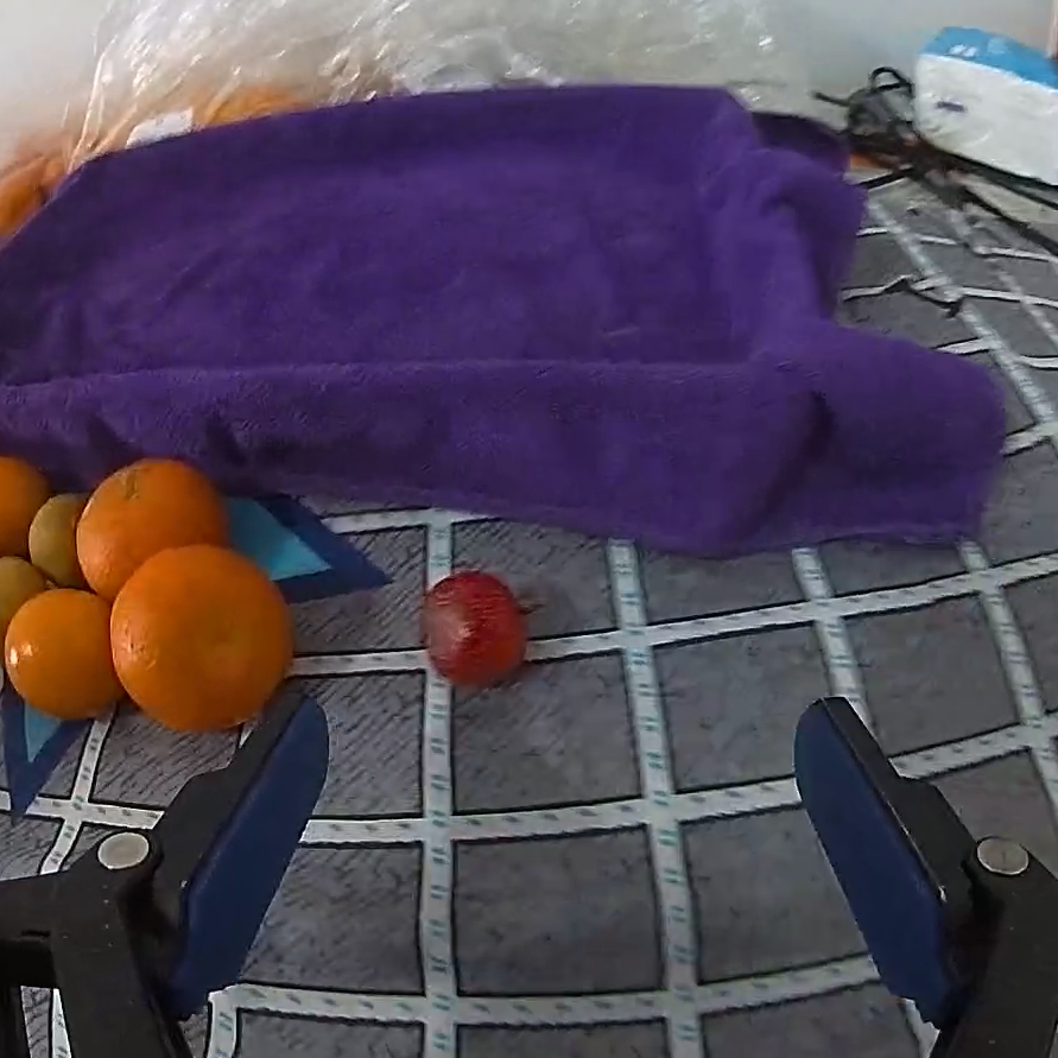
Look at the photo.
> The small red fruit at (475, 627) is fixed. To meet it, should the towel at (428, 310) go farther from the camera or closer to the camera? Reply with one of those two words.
Closer
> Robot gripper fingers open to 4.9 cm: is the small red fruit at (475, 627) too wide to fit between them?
No
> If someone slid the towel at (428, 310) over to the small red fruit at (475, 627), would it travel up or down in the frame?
Down
